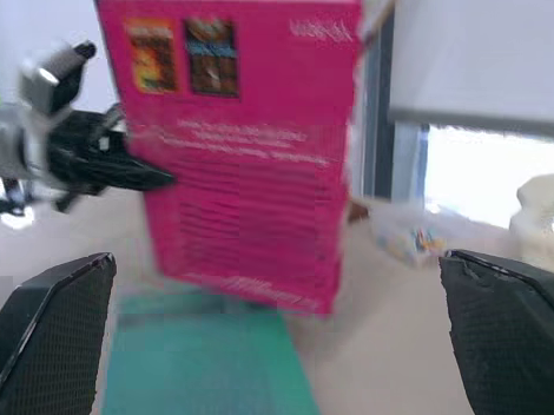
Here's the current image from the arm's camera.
From where the camera is, is point x=351, y=126 the more distant one compared to point x=502, y=304? (Y/N)
Y.

Quick one: how much further out is point x=209, y=277 than point x=463, y=291 in cm?
Roughly 28.6 cm.

Need to know if point x=406, y=228 is further from the camera than point x=54, y=303. (Y/N)
Y.

What distance separates point x=153, y=309 from the camera in cm?
Roughly 42.4 cm.

How far would I have to move to get from point x=463, y=291 to point x=209, y=277 in a straight line in cm?
Roughly 30.4 cm.

